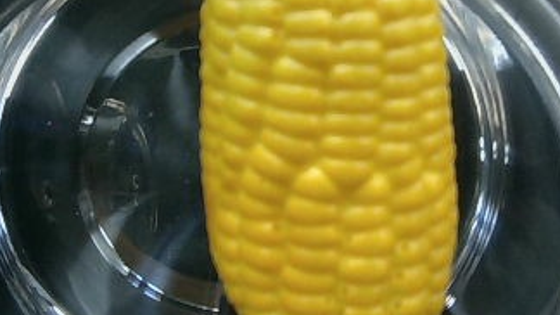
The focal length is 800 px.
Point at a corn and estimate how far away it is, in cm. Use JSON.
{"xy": [325, 99], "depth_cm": 13.0}
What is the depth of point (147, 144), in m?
0.327
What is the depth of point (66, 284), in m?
0.319
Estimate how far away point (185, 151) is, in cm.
32.8
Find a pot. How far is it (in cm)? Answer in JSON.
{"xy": [18, 267], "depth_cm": 30.5}
